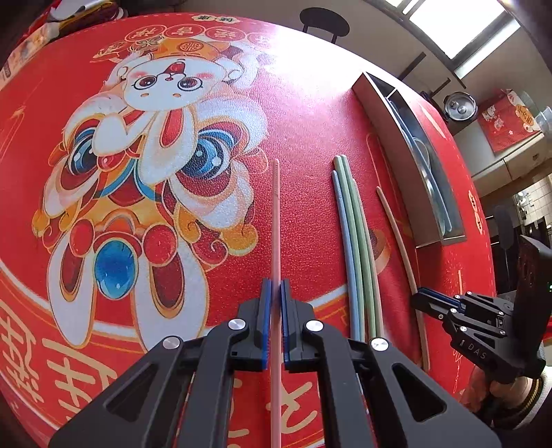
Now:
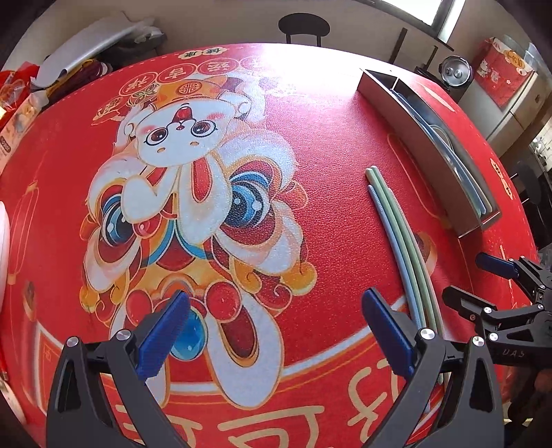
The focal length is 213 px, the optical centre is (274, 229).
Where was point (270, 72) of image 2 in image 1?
[272, 50]
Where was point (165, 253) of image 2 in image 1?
[119, 188]
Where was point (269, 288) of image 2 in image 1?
[207, 241]
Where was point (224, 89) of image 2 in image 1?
[222, 55]
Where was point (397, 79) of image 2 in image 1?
[394, 90]
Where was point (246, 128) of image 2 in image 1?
[230, 92]
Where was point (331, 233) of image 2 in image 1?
[282, 204]
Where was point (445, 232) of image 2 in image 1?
[403, 238]
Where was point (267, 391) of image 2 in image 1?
hidden
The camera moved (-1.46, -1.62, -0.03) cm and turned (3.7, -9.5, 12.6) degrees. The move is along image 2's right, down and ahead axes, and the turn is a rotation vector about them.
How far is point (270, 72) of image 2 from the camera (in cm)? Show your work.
In image 1: (272, 50)
Lens distortion: too large to triangulate
Estimated depth ≈ 26.4 cm
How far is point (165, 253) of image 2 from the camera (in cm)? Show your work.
In image 1: (119, 188)
Lens distortion: too large to triangulate
Estimated depth ≈ 14.2 cm
